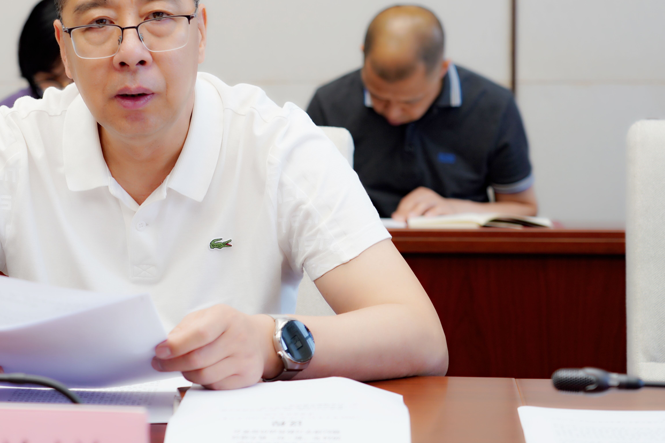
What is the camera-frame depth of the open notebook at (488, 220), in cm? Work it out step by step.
Opposite edges: (407, 220), (551, 221)
Physical span parallel to the image plane ≈ 31.1 cm
Apparent span = √((551 − 407)² + (221 − 220)²) = 144 px
Focal length ≈ 1730 px
Depth = focal length × physical span / apparent span = 1730 × 31.1 / 144 = 373.6 cm
